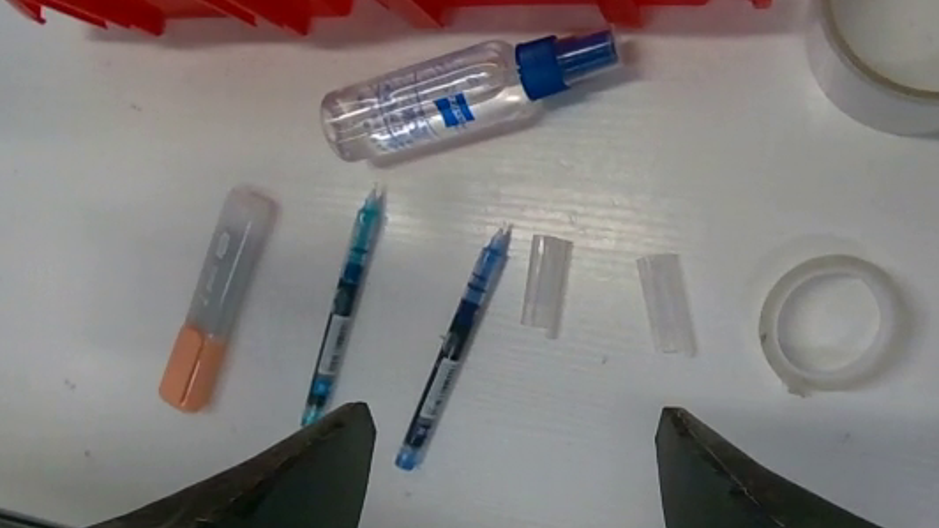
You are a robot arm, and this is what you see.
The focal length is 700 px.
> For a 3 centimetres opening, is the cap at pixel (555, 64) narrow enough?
yes
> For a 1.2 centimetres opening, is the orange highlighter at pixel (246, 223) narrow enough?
no
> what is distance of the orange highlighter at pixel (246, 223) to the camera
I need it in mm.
341 millimetres
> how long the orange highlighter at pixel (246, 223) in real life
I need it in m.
0.117 metres
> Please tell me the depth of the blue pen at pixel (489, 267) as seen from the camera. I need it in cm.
30.6 centimetres
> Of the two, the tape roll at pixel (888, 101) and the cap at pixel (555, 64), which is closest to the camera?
the tape roll
